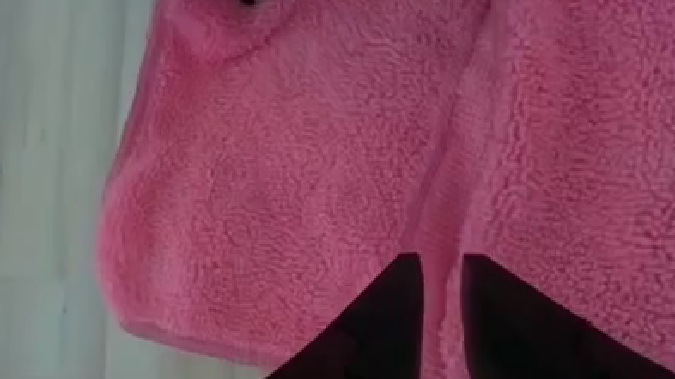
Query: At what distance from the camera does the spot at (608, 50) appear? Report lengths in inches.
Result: 5.4 inches
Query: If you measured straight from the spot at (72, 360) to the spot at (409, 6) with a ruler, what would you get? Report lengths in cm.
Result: 17.7 centimeters
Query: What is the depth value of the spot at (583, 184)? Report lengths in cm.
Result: 13.4 centimeters
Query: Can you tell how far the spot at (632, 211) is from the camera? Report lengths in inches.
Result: 5.1 inches
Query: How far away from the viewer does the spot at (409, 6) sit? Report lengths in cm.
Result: 17.3 centimeters
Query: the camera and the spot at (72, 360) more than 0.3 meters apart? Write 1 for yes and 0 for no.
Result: 0
